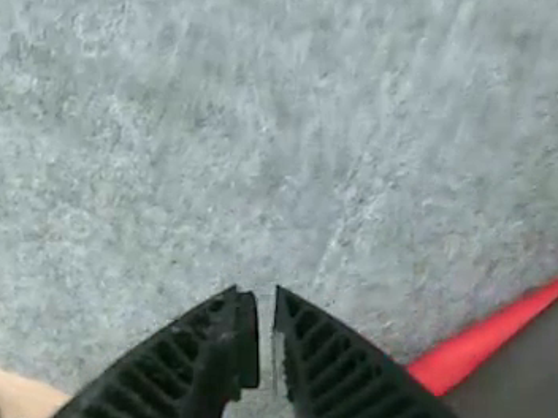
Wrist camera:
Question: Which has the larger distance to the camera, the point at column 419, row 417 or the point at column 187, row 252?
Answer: the point at column 187, row 252

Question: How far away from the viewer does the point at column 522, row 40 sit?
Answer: 22.1 cm

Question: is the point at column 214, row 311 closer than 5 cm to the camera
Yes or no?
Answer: no

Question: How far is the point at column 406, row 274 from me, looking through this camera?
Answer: 24.3 cm

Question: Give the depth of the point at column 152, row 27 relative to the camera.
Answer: 21.4 cm

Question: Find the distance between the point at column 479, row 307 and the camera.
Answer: 24.8 cm

